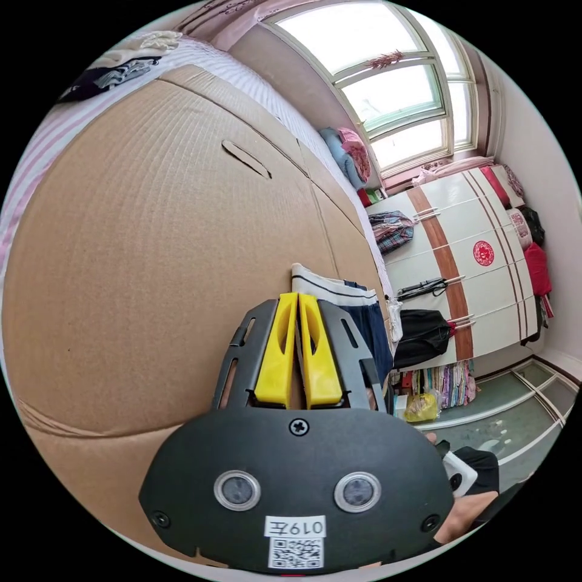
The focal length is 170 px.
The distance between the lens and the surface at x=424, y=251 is 107.6 in.
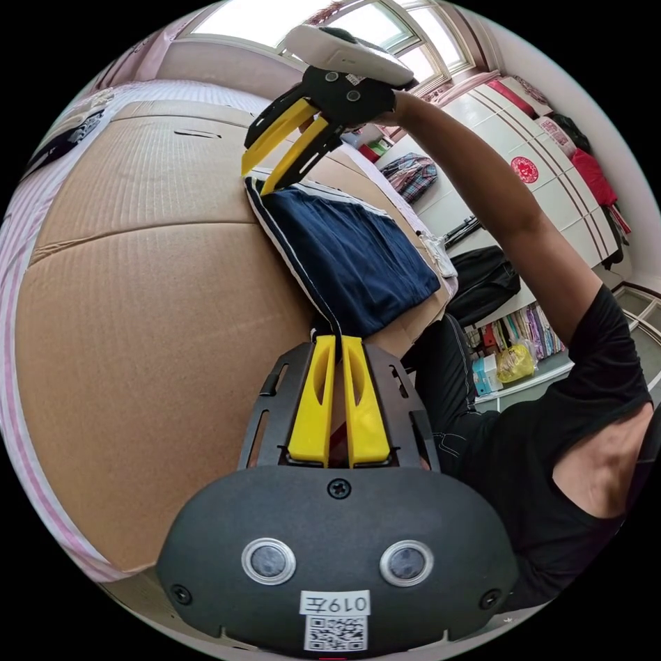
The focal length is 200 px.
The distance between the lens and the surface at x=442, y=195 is 99.2 in.
